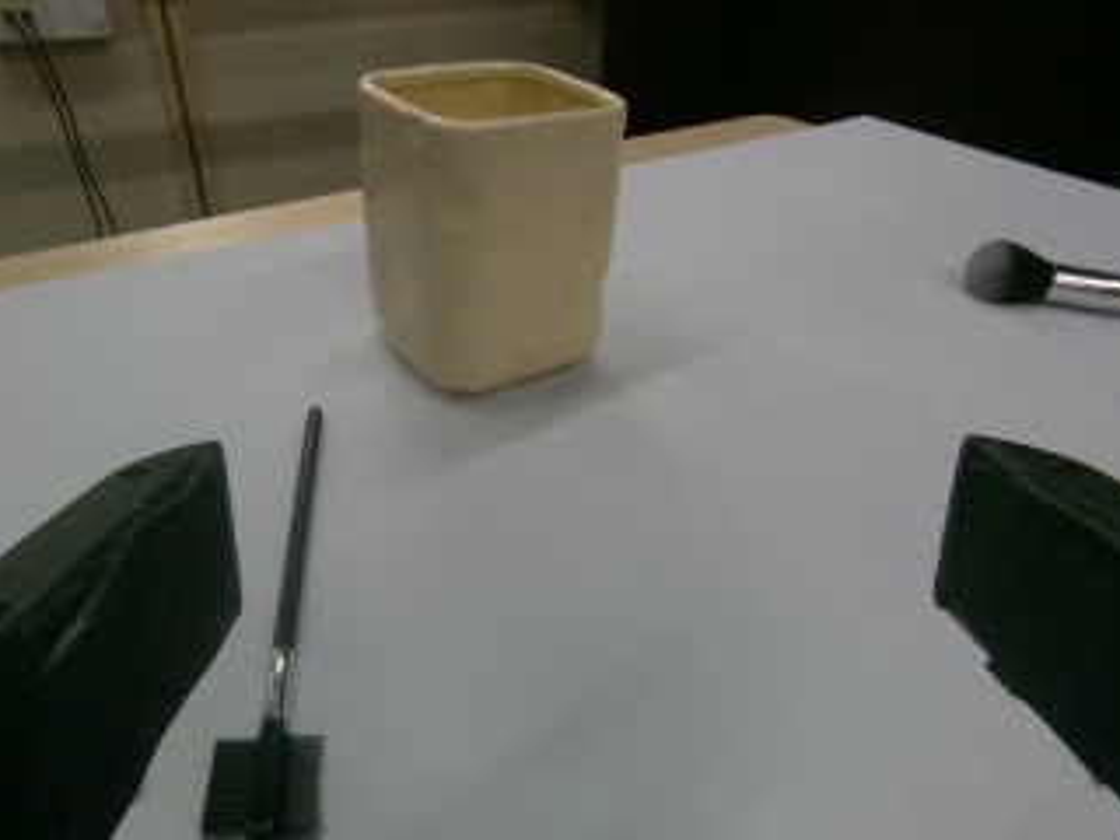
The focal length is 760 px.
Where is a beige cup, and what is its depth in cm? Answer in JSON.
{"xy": [488, 134], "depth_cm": 24.0}
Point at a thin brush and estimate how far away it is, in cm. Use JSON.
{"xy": [250, 782], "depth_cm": 17.7}
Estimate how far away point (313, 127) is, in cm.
151.1
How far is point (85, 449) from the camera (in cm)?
27.4
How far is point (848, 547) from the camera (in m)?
0.249
